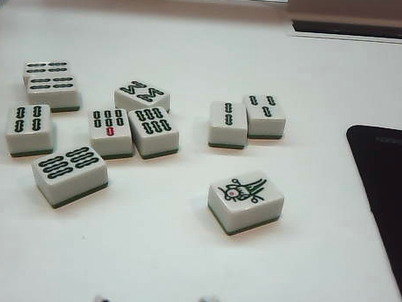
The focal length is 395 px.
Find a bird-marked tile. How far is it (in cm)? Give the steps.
Location: (246, 201)
Edges: (212, 211), (279, 191)
Size in pixels = √((279 − 212)² + (211 − 191)²) = 70 px
True size ≈ 4.8 cm
Distance from the camera = focal length × true size ÷ size in pixels = 395 × 4.8 ÷ 70 = 27.1 cm
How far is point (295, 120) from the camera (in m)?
0.390
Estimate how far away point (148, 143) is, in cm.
31.9
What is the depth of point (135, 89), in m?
0.375
